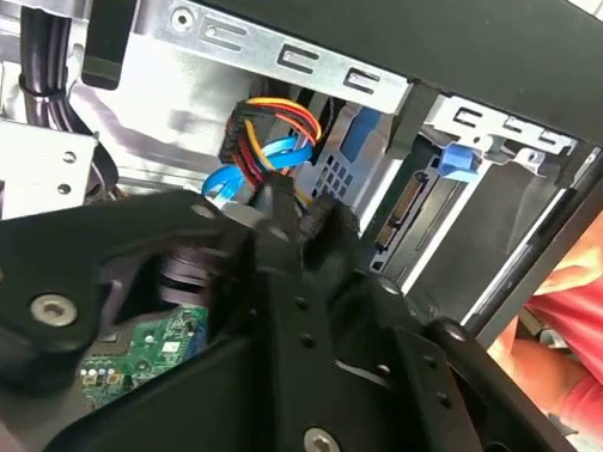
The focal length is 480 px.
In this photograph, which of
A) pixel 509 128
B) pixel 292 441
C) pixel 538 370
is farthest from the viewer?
pixel 538 370

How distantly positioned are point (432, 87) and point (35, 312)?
0.131 metres

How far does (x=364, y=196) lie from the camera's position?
0.209m

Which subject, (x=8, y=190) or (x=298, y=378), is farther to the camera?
(x=8, y=190)

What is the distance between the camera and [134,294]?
99mm

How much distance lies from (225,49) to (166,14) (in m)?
0.016

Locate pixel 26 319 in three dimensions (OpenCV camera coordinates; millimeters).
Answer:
(-38, 13, 63)

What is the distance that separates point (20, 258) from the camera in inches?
2.83

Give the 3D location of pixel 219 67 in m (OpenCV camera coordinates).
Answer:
(-0.051, -0.099, 0.296)

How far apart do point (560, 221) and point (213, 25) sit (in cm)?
18.2

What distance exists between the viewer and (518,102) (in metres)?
0.167

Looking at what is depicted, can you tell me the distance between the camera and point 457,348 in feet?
0.367

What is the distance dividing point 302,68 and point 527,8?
0.072 meters

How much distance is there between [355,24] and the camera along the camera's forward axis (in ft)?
0.421

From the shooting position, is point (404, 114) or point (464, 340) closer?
point (464, 340)

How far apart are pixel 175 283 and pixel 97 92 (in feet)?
0.702

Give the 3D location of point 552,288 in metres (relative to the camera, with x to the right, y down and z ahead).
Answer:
(0.239, 0.061, 0.465)

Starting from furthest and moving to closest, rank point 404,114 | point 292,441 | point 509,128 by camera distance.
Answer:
point 509,128 → point 404,114 → point 292,441

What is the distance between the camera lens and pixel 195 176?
0.335 metres

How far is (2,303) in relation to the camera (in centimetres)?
6.3

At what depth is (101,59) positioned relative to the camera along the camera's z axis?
110 millimetres

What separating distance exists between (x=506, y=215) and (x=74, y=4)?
21.3 centimetres

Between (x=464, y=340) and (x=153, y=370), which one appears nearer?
(x=464, y=340)
